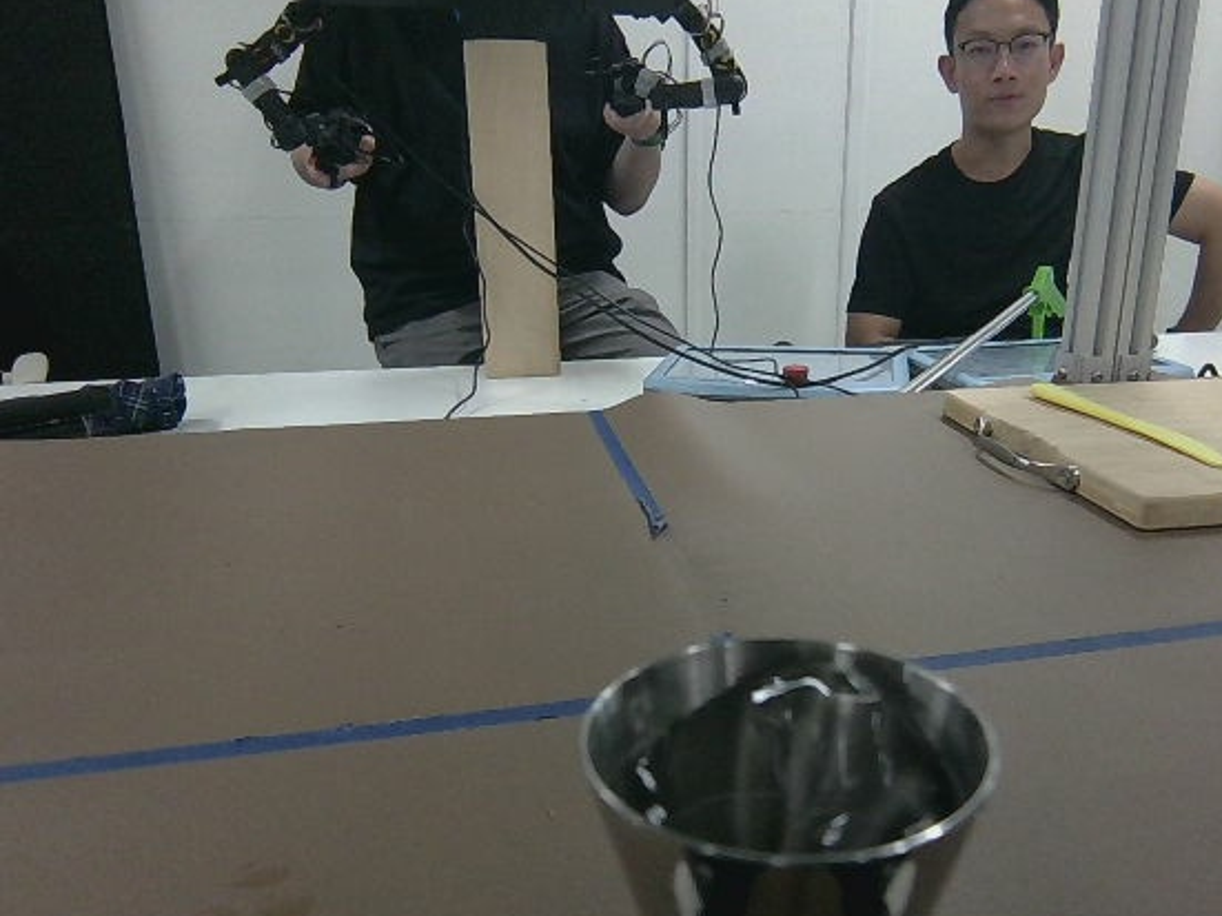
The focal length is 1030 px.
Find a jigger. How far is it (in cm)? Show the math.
Position in the image: (790, 788)
Endpoints: (608, 829), (965, 829)
Apparent size = 965 - 608 = 357 px
Real size ≈ 4.0 cm
Depth = focal length · real size / apparent size = 1030 · 4.0 / 357 = 11.5 cm
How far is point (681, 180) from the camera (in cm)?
255.8
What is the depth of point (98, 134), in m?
2.090
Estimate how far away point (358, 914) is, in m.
0.257
